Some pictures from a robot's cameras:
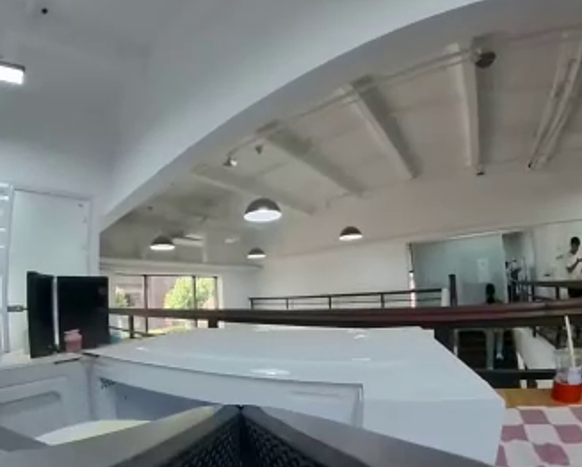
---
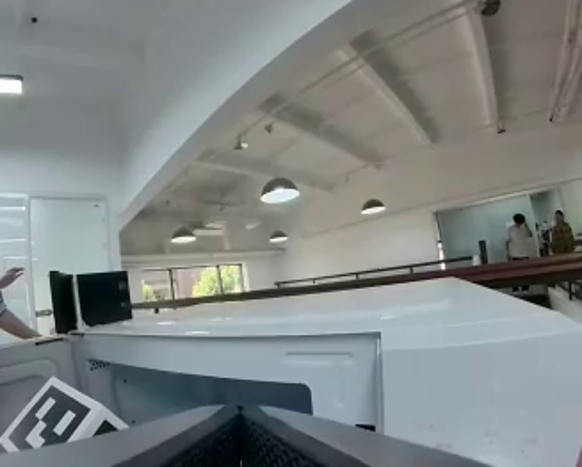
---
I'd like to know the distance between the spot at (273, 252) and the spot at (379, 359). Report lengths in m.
5.30 m
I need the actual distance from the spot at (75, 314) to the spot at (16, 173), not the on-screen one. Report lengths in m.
2.35 m
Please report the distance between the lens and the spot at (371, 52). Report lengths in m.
3.12 m
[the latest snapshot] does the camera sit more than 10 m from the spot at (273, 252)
Nope
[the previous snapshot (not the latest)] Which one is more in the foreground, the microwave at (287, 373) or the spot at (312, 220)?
The microwave at (287, 373)
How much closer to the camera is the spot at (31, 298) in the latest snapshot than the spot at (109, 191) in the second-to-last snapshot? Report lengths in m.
0.79 m
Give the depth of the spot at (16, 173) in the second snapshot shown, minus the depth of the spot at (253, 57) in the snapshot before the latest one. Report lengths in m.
0.53 m
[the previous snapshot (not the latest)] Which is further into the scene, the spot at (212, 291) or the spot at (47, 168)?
The spot at (212, 291)
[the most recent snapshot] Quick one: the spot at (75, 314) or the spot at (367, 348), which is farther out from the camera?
The spot at (75, 314)
